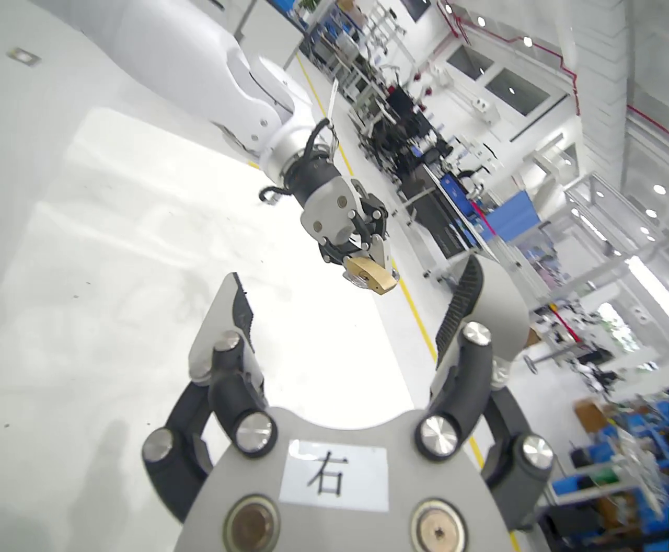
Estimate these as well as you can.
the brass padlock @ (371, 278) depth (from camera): 0.23 meters
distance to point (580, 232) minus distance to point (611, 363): -1.89 meters
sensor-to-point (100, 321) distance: 0.26 meters
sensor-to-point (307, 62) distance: 4.96 meters
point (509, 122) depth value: 5.40 meters
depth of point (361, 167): 3.82 meters
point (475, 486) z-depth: 0.05 meters
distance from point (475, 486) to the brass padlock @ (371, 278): 0.19 meters
